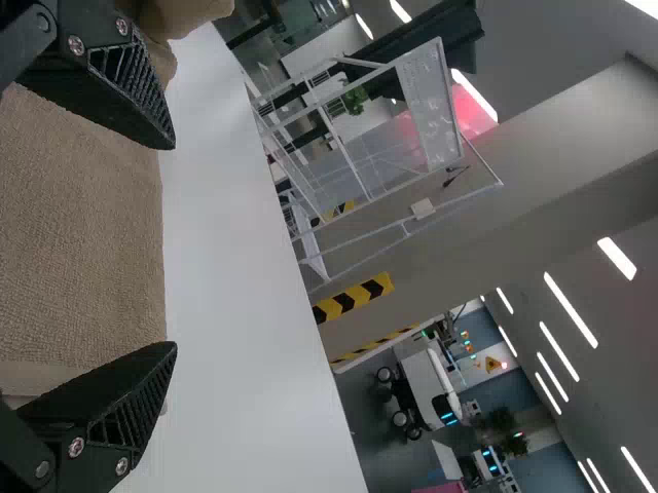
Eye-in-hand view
distance from camera to pixel (329, 386)? Report lengths in cm. Don't use digits.
fifty-five centimetres

How much distance separates the camera from pixel (23, 458)? Report lengths in cm. Don't use digits.
ten centimetres

Say how far pixel (358, 157) is from pixel (447, 450). Report lengths in cm. Don't use digits.
six hundred two centimetres

Quick one: depth of pixel (560, 43)? Report lengths in cm. Don't use digits.
three hundred nine centimetres

